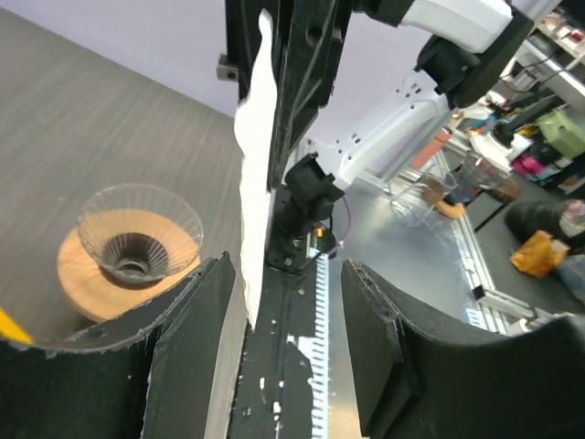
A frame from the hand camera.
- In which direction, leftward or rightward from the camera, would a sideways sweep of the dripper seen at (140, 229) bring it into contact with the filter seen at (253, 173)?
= rightward
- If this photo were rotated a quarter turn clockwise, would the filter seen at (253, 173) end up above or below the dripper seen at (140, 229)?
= below
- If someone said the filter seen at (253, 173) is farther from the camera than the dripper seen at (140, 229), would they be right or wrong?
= wrong
